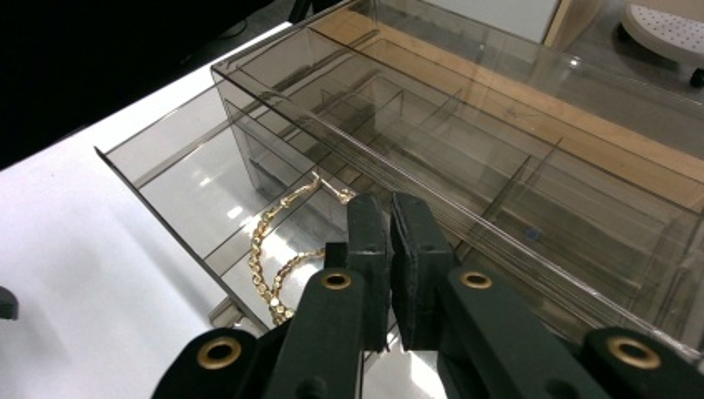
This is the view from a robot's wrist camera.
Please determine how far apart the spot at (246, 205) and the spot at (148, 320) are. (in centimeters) Close to 9.5 cm.
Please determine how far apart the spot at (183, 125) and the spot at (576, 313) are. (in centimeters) Close to 19.5 cm.
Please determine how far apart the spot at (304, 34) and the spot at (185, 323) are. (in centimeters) Close to 18.5 cm.
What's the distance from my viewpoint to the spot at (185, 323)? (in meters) Depth: 0.212 m.
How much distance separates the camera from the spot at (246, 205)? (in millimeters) Its depth is about 262 mm.
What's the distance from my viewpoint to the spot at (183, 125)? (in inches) Roughly 7.6 in from the viewpoint.
